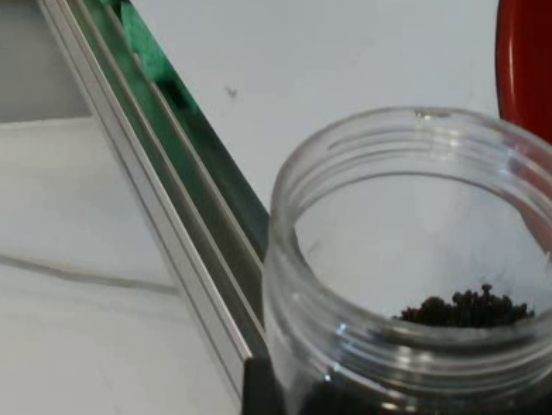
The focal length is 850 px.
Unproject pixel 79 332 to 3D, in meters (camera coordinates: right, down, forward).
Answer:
(-0.158, 0.101, 0.681)

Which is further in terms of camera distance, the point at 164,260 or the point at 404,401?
the point at 164,260

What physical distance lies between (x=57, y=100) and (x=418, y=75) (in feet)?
1.962

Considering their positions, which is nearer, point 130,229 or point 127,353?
point 127,353

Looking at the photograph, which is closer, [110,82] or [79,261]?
[79,261]

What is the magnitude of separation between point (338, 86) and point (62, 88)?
0.549 metres

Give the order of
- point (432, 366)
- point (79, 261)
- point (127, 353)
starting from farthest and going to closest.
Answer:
point (79, 261) → point (127, 353) → point (432, 366)

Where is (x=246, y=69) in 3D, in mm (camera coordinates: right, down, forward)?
(-19, -86, 537)

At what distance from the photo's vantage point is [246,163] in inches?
21.68

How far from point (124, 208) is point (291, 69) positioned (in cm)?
35.2

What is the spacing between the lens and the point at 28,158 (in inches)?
32.59

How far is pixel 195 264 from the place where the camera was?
671 millimetres

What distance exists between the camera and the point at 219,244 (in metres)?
0.677

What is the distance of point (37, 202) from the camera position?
0.782 m

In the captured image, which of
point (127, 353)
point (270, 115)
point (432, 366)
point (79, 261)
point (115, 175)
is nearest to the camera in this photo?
point (432, 366)

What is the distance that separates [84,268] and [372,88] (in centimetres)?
39.0

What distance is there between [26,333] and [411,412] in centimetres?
57.4

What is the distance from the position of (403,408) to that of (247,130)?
1.350 ft

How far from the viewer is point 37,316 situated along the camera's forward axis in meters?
0.684

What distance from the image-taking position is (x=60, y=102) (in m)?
0.907

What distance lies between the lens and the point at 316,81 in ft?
1.532

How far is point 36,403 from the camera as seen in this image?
0.624m

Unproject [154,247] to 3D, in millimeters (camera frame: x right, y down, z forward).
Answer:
(-109, 36, 763)
